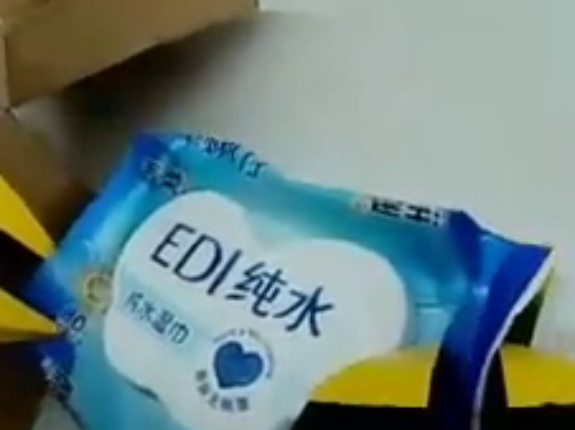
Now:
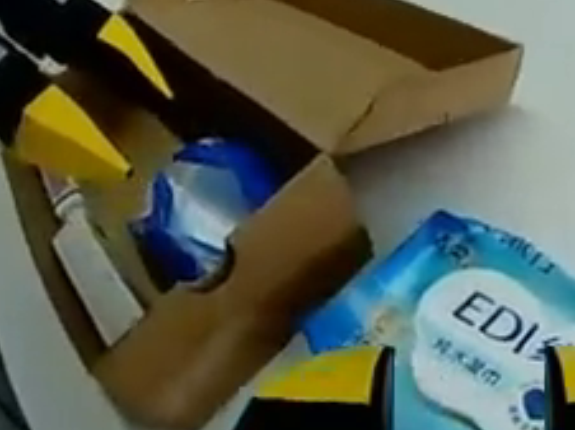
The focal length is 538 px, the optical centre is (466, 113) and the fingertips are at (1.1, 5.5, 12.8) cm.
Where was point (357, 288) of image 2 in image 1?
[63, 252]
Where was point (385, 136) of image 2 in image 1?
[76, 74]
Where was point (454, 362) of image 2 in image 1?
[142, 320]
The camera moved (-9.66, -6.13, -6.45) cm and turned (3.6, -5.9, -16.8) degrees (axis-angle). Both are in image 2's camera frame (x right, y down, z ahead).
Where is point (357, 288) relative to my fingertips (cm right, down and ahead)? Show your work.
Match in image 1: (63, 252)
Lens distortion: too large to triangulate
Estimated depth ≈ 23.3 cm
Right of the camera ≈ -5.0 cm
Down from the camera ≈ 8.0 cm
From the fingertips = (right, down, depth) - fingertips = (-5.0, 8.0, 23.3) - (1.1, 5.5, 12.8) = (-6.1, 2.5, 10.5) cm
If I closed now, would that point be between the fingertips? no
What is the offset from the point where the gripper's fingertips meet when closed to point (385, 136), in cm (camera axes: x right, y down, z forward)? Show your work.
Match in image 1: (76, 74)
Lens distortion: too large to triangulate
Estimated depth ≈ 25.9 cm
Right of the camera = (x - centre x) × depth / focal length = (385 - 466) × 25.9 / 538 = -3.9 cm
Down from the camera = (y - centre y) × depth / focal length = (136 - 113) × 25.9 / 538 = 1.1 cm
From the fingertips = (right, down, depth) - fingertips = (-3.9, 1.1, 25.9) - (1.1, 5.5, 12.8) = (-5.0, -4.4, 13.1) cm
If I closed now, would that point be between the fingertips? no
